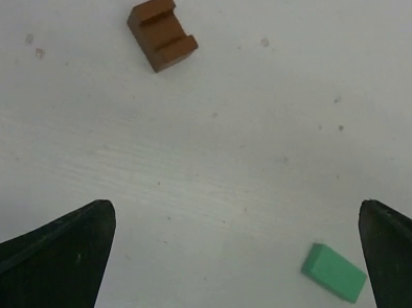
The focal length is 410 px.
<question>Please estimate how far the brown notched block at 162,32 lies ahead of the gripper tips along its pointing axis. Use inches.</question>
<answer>7.3 in</answer>
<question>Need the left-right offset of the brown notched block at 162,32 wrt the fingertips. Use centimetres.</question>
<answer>5.8 cm to the left</answer>
